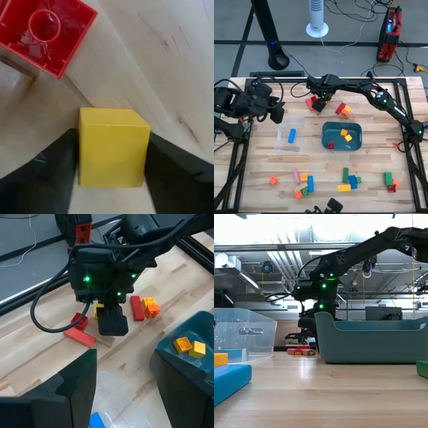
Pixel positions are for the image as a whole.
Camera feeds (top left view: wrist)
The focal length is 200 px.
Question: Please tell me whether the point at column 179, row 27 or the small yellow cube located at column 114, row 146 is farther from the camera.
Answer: point at column 179, row 27

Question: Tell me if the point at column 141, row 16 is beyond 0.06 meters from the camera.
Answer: Yep

